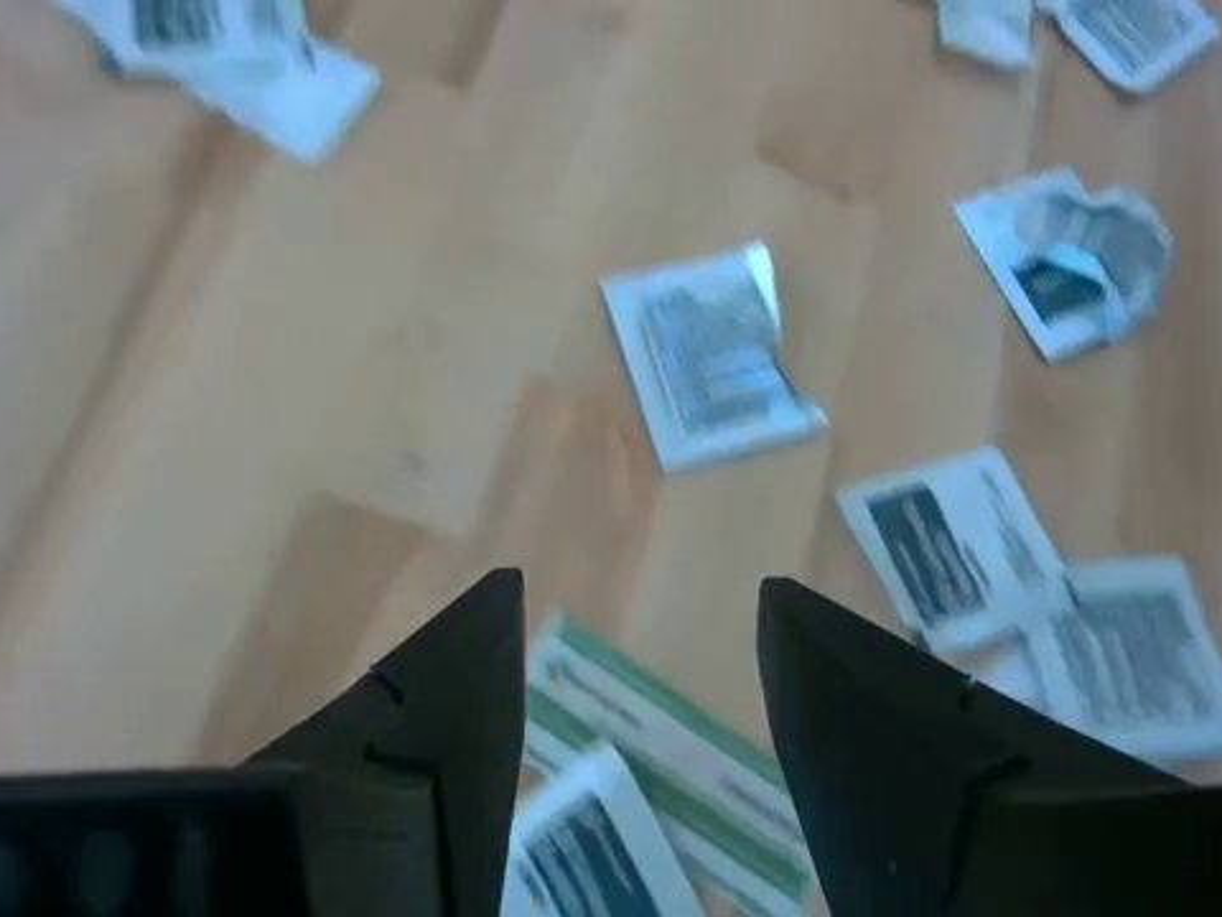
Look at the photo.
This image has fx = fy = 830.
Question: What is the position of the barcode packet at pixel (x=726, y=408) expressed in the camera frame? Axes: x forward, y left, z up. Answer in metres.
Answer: (0.226, -0.041, 0.016)

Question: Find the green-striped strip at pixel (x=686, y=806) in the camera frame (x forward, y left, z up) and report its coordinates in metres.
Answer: (0.196, -0.026, -0.081)

